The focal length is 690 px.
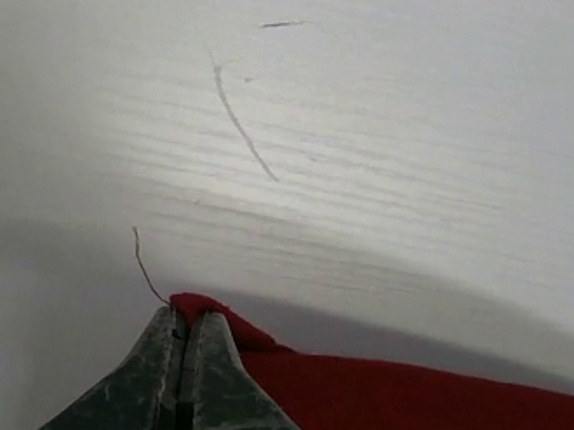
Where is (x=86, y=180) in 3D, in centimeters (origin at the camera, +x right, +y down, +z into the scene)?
(-6.1, -1.1, 20.4)

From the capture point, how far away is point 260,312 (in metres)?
0.225

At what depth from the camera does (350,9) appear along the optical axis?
0.729 ft

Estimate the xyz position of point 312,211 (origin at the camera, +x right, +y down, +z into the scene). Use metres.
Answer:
(0.008, -0.001, 0.226)

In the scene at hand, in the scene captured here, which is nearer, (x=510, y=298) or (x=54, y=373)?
(x=54, y=373)

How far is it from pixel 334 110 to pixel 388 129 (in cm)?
2.0

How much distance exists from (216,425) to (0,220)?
0.141m

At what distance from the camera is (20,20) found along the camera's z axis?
0.635 ft

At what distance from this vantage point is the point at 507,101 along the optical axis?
0.795 ft

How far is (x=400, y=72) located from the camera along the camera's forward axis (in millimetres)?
230

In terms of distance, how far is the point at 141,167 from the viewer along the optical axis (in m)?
0.208

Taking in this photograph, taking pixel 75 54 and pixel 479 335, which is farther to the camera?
pixel 479 335

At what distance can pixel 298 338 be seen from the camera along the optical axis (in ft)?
0.754

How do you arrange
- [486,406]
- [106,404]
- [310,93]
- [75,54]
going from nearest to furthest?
[106,404] < [75,54] < [310,93] < [486,406]

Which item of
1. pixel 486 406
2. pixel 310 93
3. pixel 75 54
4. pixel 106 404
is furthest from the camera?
pixel 486 406

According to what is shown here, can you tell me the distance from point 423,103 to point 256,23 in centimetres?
6.2

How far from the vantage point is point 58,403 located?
0.209 metres

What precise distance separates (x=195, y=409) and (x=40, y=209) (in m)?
0.132

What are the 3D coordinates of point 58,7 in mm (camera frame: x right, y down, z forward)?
(-67, -60, 196)

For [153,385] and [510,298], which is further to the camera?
[510,298]

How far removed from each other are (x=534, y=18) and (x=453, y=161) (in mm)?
55

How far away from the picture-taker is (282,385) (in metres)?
0.223
